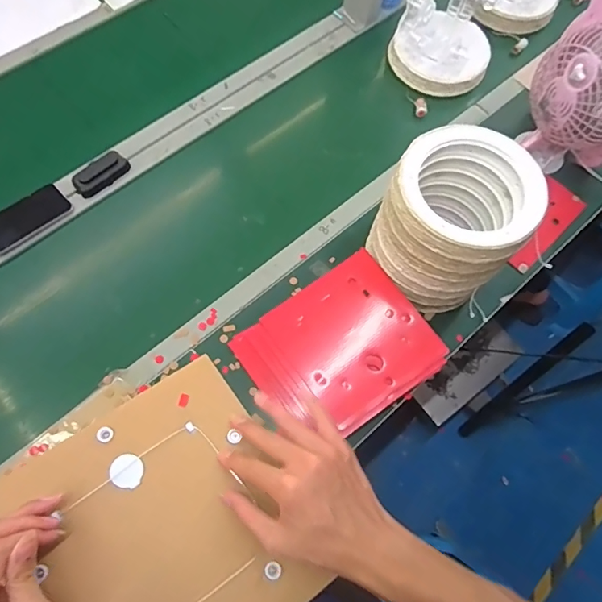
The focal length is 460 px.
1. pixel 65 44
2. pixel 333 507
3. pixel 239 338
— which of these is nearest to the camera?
pixel 333 507

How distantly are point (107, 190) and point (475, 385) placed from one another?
3.893 feet

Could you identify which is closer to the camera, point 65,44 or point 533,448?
point 65,44

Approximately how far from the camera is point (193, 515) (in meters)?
0.36

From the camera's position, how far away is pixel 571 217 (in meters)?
0.93

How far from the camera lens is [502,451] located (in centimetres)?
140.6

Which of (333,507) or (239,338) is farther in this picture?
(239,338)

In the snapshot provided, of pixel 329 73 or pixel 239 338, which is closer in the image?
pixel 239 338

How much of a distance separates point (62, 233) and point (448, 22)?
901 millimetres

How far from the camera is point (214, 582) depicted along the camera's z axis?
0.34m

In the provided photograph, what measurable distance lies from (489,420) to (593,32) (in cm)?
102.4

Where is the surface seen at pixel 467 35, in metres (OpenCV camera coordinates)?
(0.344, -0.548, 1.003)

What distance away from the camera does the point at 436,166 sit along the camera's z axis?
0.75 m

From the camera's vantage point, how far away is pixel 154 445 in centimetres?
38.0

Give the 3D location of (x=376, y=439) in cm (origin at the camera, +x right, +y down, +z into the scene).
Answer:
(24.4, 45.2, 146.3)

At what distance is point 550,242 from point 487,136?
1.111ft

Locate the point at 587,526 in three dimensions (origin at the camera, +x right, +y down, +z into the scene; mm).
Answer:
(875, 694, 1397)

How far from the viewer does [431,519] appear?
4.421ft

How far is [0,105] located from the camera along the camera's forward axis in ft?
3.07

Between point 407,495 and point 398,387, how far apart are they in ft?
2.72

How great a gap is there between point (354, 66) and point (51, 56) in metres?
0.65

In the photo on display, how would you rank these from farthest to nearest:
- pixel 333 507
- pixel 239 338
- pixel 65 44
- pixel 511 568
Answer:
1. pixel 511 568
2. pixel 65 44
3. pixel 239 338
4. pixel 333 507

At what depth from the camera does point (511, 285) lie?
87.8 centimetres
